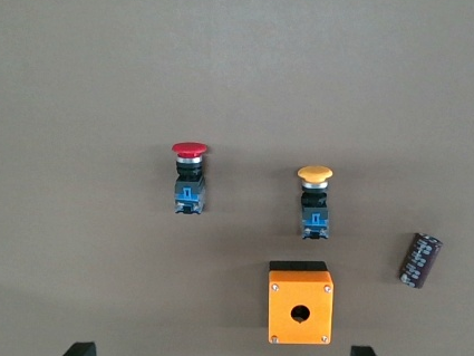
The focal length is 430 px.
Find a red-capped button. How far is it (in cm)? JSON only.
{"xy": [187, 150], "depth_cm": 47.4}
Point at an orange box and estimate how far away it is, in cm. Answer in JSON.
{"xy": [301, 289], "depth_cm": 48.3}
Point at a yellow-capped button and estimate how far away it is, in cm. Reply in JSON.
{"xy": [311, 174], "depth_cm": 48.1}
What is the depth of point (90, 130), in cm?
50.6
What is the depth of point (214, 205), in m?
0.525
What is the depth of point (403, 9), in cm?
46.3
